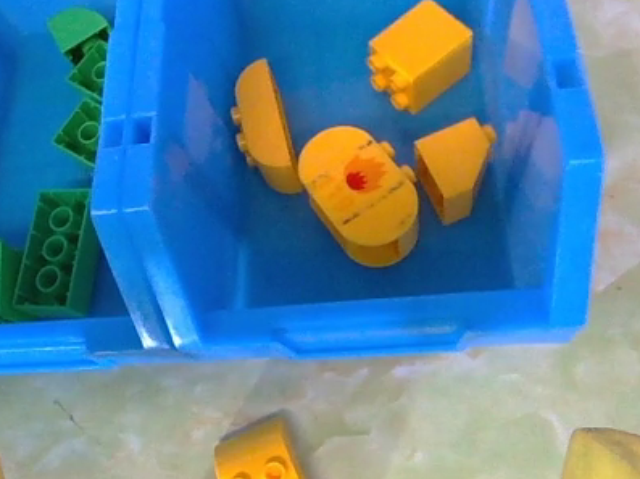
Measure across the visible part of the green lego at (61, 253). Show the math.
Real size ≈ 3.7 cm
Endpoints: (25, 246), (96, 260)
Size in the image = √((96 − 25)² + (260 − 246)²) = 72 px
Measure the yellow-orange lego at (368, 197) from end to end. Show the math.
Real size ≈ 6.8 cm
Endpoints: (319, 132), (408, 251)
Size in the image = √((408 − 319)² + (251 − 132)²) = 149 px
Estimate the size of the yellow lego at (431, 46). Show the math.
Real size ≈ 5.1 cm
Endpoints: (378, 89), (461, 23)
Size in the image = √((461 − 378)² + (89 − 23)²) = 106 px
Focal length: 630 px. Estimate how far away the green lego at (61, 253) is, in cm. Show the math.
Distance from the camera = focal length × real size ÷ size in the image = 630 × 3.7 ÷ 72 = 32.4 cm
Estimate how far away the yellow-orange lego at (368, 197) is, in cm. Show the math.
Distance from the camera = focal length × real size ÷ size in the image = 630 × 6.8 ÷ 149 = 28.8 cm
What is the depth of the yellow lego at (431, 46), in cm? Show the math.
Distance from the camera = focal length × real size ÷ size in the image = 630 × 5.1 ÷ 106 = 30.3 cm
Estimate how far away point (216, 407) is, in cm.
29.3
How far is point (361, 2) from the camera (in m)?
0.36
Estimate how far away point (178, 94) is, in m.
0.25
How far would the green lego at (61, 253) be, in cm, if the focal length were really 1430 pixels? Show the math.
Distance from the camera = focal length × real size ÷ size in the image = 1430 × 3.7 ÷ 72 = 73.5 cm
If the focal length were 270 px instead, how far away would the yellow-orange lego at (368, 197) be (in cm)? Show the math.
Distance from the camera = focal length × real size ÷ size in the image = 270 × 6.8 ÷ 149 = 12.3 cm
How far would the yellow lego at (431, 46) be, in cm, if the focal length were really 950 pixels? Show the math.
Distance from the camera = focal length × real size ÷ size in the image = 950 × 5.1 ÷ 106 = 45.7 cm
